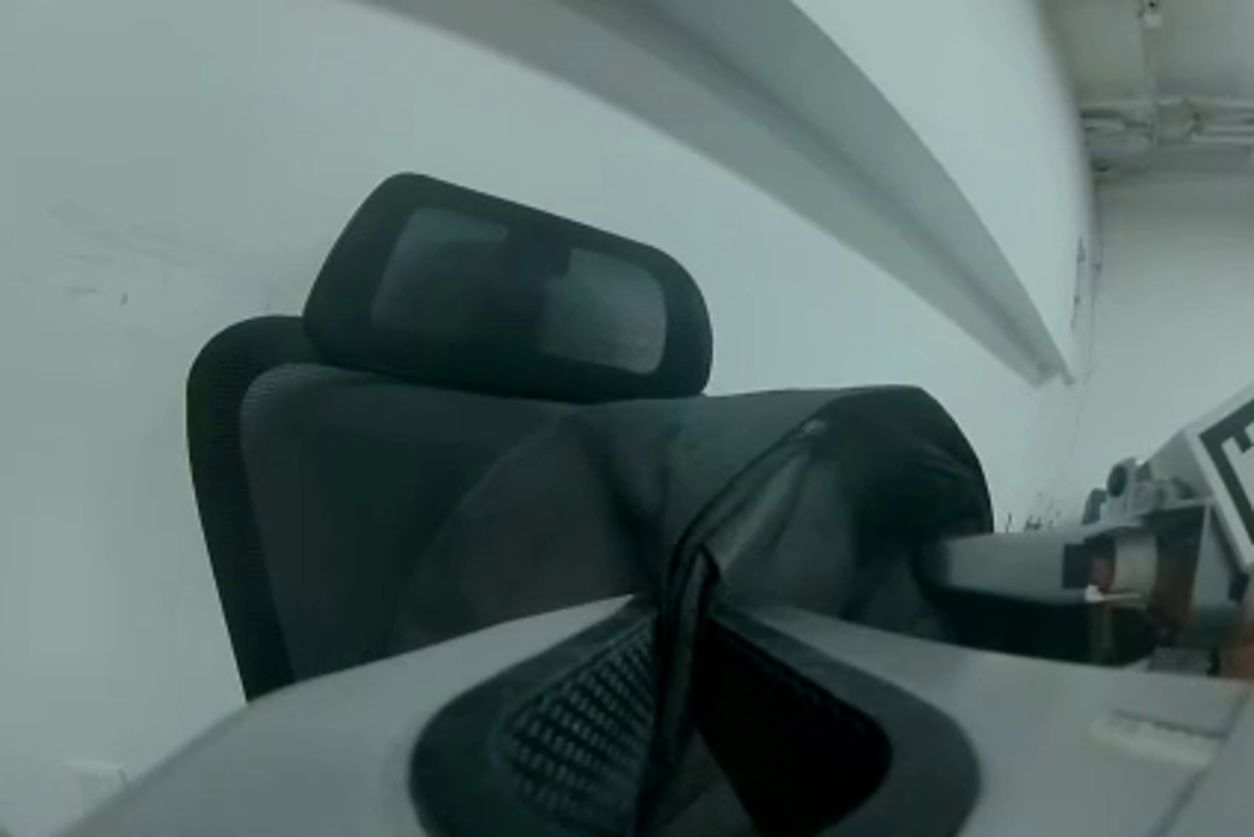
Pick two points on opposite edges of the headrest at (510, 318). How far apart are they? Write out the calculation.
Physical size: about 17.8 cm
Edges: (493, 394), (535, 212)
Size in the image = sqrt((535 - 493)^2 + (394 - 212)^2) = 187 px
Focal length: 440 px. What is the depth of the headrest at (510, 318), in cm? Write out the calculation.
Distance from the camera = focal length * physical size / size in the image = 440 * 17.8 / 187 = 41.9 cm
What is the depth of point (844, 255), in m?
0.774
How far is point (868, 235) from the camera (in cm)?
80.9
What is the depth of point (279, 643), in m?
0.290
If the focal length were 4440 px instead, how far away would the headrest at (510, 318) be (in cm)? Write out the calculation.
Distance from the camera = focal length * physical size / size in the image = 4440 * 17.8 / 187 = 422.6 cm
